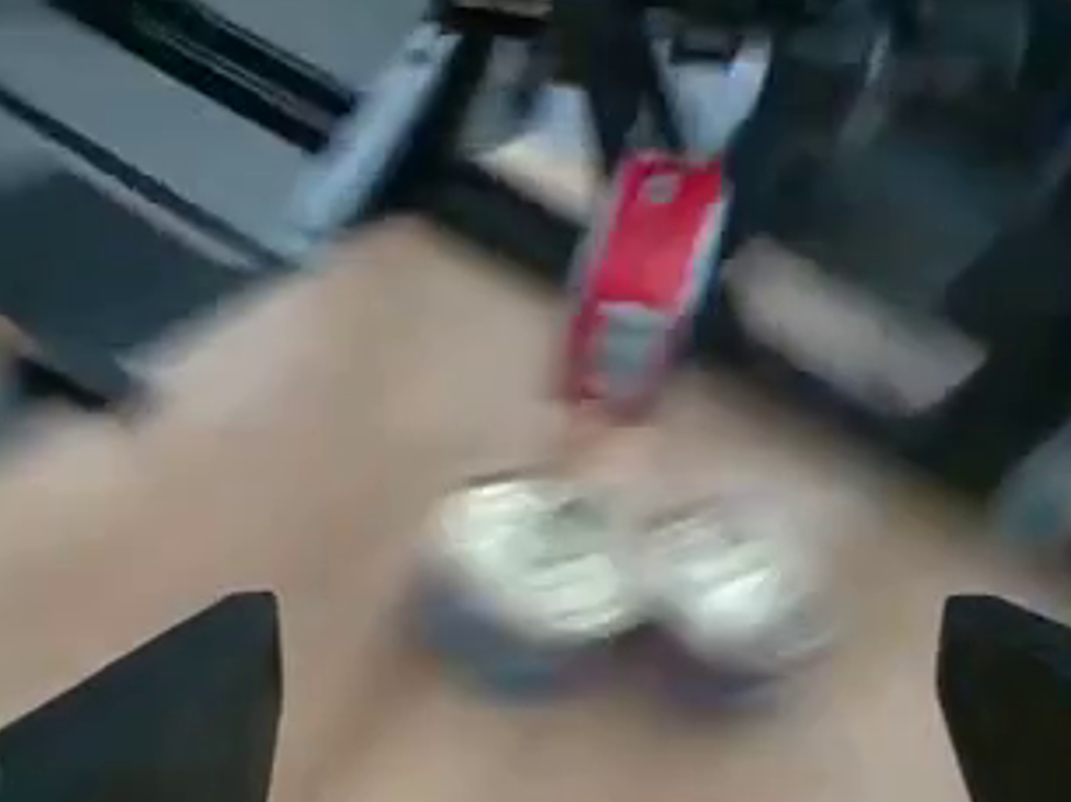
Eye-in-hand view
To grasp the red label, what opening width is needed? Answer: Roughly 3.7 centimetres
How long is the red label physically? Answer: Roughly 7.9 centimetres
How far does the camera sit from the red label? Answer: Roughly 33.0 centimetres
